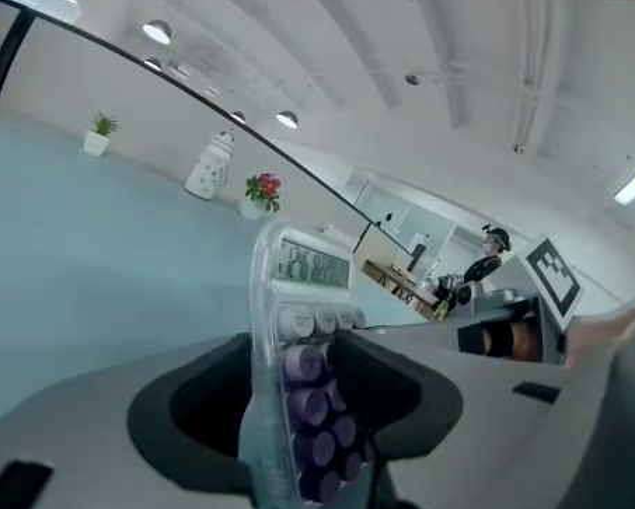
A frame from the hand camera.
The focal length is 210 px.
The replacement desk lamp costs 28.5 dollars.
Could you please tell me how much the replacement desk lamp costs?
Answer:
The replacement desk lamp costs 28.5 dollars.
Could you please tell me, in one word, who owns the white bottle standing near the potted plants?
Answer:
Unknown
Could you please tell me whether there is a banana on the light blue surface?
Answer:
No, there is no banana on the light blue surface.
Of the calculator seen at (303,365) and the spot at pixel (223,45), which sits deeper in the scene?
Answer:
spot at pixel (223,45)
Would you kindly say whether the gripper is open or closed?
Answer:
The gripper is closed around an object it is holding.
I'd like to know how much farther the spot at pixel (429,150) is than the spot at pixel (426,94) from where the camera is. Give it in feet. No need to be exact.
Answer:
2
